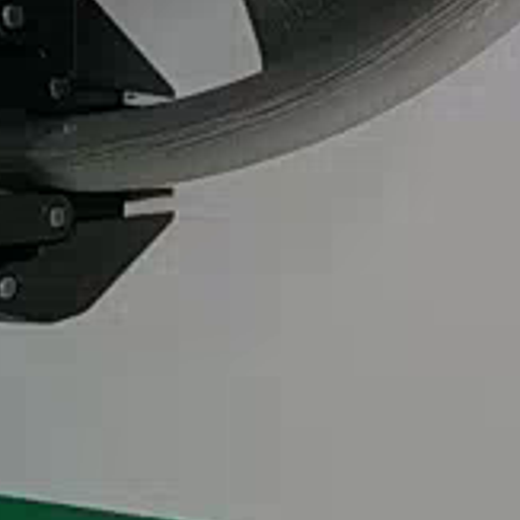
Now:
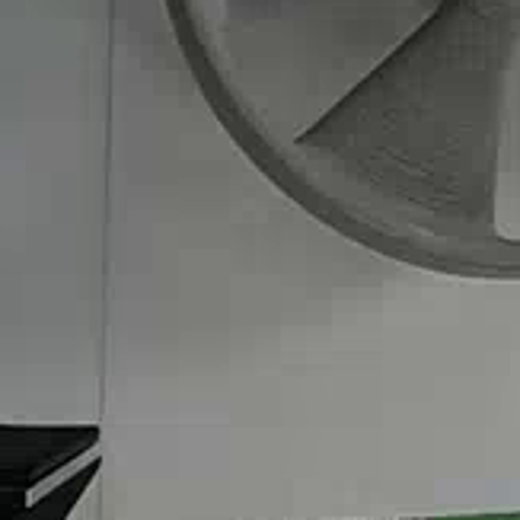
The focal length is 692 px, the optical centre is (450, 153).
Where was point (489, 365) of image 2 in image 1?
[182, 310]
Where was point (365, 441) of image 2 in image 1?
out of view
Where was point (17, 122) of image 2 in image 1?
out of view
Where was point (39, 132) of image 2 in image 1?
out of view
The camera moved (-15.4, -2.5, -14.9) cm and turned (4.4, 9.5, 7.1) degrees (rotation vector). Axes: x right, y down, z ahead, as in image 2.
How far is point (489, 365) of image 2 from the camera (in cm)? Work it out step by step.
Match in image 1: (182, 310)
Lens distortion: small
Corrected for the turn = (182, 310) rotated by (-4.4, -9.5, -7.1) degrees = (60, 426)
Parallax in x = 60 − 489 = -429 px
Pixels from centre = 60 − 450 = -390 px
Depth = (focal length × move right − pixels from centre × move ahead) ÷ parallax = (692 × (-15.4) − (-390) × (-14.9)) ÷ (-429) = (-10656.8 − 5811) ÷ (-429) = -16467.8 ÷ (-429) = 38.4 cm
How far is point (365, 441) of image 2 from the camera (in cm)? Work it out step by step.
Match in image 1: out of view, so can't triangulate
Depth ≈ 37.0 cm
